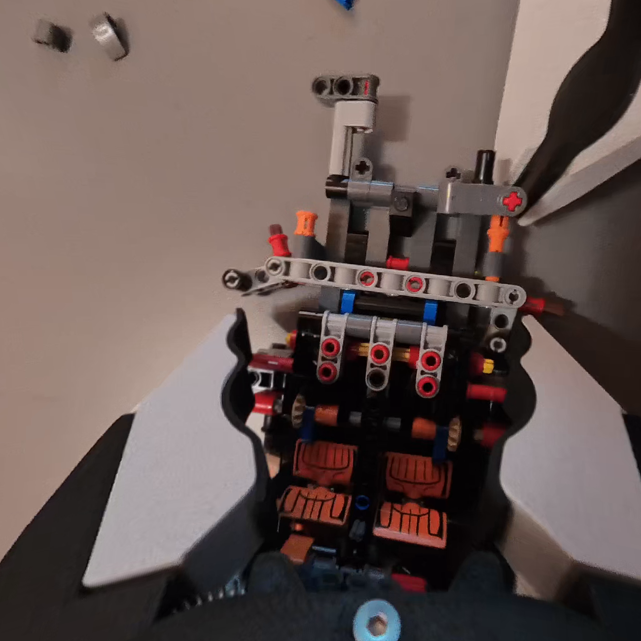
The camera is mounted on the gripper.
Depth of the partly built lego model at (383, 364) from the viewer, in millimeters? Approx. 126 mm
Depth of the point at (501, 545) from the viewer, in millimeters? Approx. 65 mm
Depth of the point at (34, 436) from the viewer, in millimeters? Approx. 197 mm
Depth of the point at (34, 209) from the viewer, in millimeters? Approx. 200 mm
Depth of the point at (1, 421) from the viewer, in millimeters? Approx. 202 mm
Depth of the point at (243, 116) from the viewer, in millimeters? Approx. 177 mm
